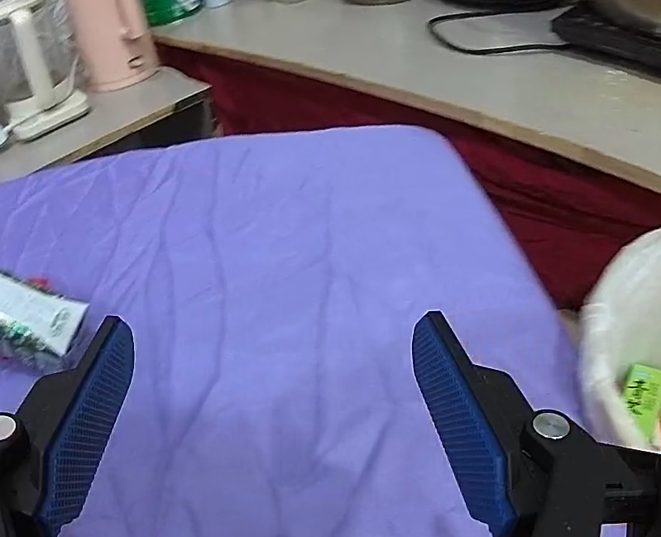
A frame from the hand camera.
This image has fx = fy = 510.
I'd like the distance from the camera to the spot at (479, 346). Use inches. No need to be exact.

The distance from the camera to the spot at (479, 346) is 13 inches.

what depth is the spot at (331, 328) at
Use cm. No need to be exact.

The spot at (331, 328) lies at roughly 34 centimeters from the camera.

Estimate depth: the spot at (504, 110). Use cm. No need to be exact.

Measured from the camera, the spot at (504, 110) is 47 centimeters away.

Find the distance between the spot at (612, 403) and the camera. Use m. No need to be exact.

The spot at (612, 403) is at a depth of 0.24 meters.

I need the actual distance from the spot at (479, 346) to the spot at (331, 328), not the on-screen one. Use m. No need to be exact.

Going straight from the spot at (479, 346) to the spot at (331, 328) covers 0.10 meters.

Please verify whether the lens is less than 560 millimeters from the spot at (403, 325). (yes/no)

Yes.

